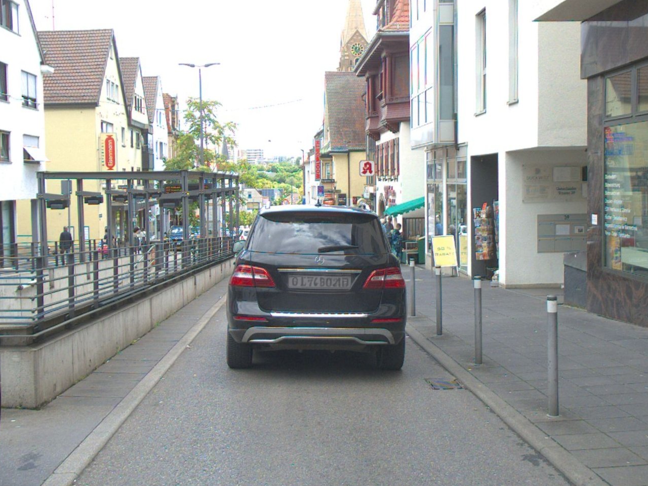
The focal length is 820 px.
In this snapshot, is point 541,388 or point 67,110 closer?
point 541,388

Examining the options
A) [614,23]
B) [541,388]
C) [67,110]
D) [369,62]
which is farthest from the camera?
[67,110]

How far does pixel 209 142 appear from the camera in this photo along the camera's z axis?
118ft

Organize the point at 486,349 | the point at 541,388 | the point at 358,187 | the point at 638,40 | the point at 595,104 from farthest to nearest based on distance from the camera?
the point at 358,187, the point at 595,104, the point at 638,40, the point at 486,349, the point at 541,388

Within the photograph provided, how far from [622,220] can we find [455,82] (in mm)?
11121

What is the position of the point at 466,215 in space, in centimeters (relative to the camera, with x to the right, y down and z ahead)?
(390, -71, 2247)

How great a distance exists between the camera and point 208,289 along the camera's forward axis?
62.3 ft

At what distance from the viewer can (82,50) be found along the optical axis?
53.2 meters

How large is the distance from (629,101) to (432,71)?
10583 millimetres

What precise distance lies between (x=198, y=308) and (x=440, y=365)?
275 inches

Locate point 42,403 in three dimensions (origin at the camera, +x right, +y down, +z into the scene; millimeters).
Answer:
(-2246, 1218, 6516)

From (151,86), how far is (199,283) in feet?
201

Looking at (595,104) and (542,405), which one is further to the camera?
(595,104)

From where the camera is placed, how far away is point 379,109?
4083 centimetres

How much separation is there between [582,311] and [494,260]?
8.44 m

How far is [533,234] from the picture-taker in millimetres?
18256

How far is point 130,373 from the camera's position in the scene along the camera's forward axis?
8.42m

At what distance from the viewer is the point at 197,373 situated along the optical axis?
8.52 metres

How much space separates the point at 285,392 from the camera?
24.8 feet

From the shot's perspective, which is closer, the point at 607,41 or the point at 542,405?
the point at 542,405

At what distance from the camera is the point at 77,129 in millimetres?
49635

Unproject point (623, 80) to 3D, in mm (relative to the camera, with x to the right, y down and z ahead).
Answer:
(4511, -2327, 12311)

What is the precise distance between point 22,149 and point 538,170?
24873mm
